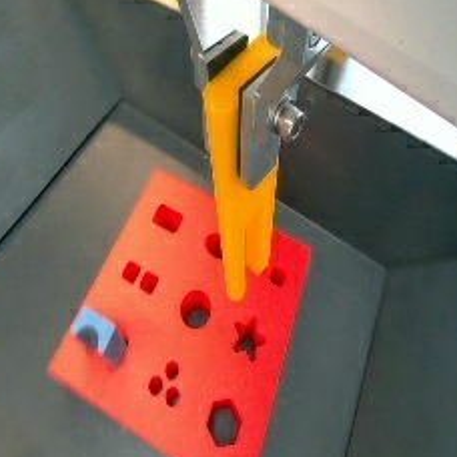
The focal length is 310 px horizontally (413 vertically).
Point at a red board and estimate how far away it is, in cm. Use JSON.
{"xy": [173, 385], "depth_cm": 33.1}
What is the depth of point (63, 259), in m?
0.44
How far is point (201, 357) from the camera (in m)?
0.34
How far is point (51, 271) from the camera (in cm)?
42.8
